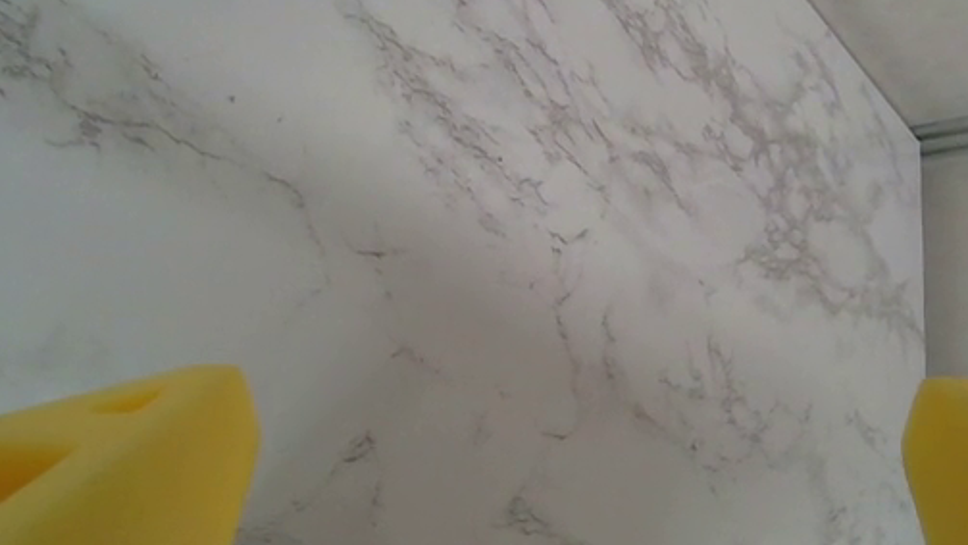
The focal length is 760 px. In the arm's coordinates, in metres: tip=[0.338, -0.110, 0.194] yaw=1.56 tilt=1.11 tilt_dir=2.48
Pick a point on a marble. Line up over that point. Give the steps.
Marble: at (395, 91)
Spot straight below the gripper: (79, 393)
Error right in the image ≈ 0.094 m
Error up in the image ≈ 0.121 m
Image right, in the arm's axes = (cos(yaw), sin(yaw)) = (cos(1.56), sin(1.56)) = (0.011, 1.000)
Image up, in the arm's axes = (-sin(yaw), cos(yaw)) = (-1.000, 0.011)
Move = error right × image right + error up × image up = 0.094 × (0.011, 1.000) + 0.121 × (-1.000, 0.011) = (-0.120, 0.095) m
Goal = tip + move = (0.338, -0.110) + (-0.120, 0.095) = (0.218, -0.015) m
Distance to move = √((-0.120)² + 0.095²) = 0.153 m
Lined up before moving (within 0.02 m)? 0.153 ≥ 0.02, so no
